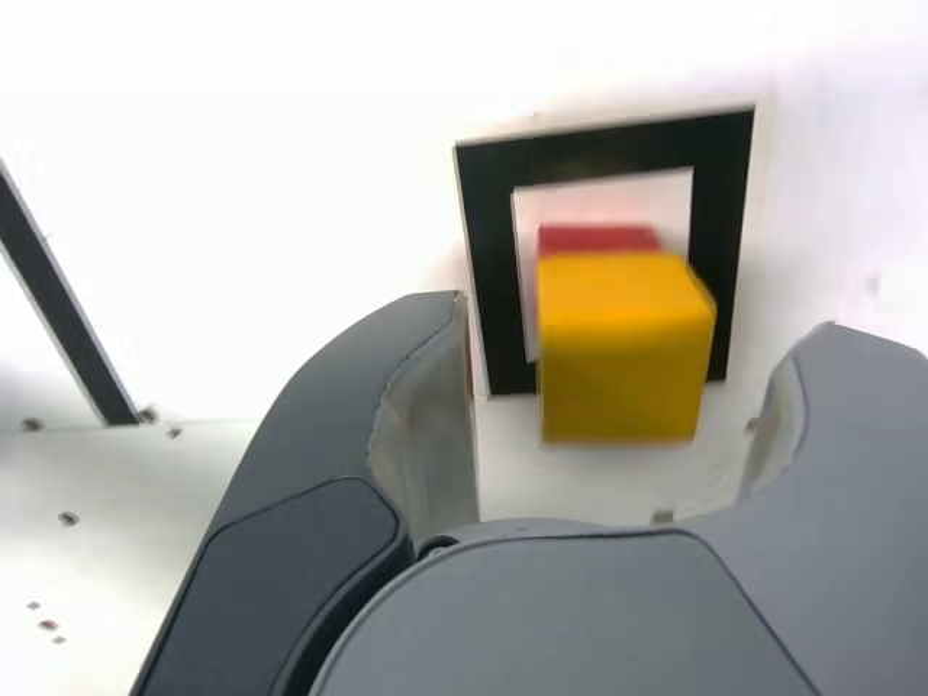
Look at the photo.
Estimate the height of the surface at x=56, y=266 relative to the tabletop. Roughly 0.0cm.
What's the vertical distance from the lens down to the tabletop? Roughly 20.2cm.
